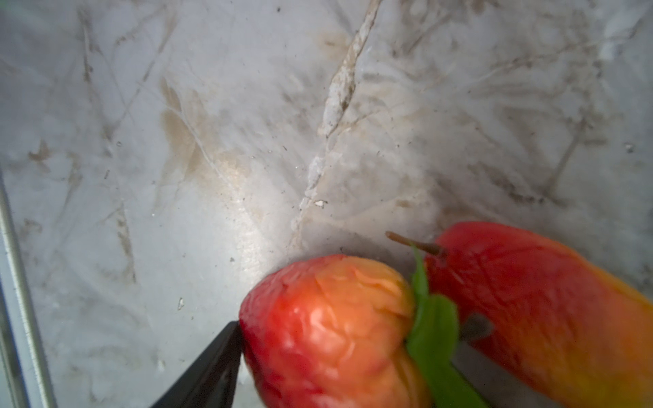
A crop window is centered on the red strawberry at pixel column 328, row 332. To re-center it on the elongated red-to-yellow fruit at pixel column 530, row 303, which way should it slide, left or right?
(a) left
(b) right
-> b
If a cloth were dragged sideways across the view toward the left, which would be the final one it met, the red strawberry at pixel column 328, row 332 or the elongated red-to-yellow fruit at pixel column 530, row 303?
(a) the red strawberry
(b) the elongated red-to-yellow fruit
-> a
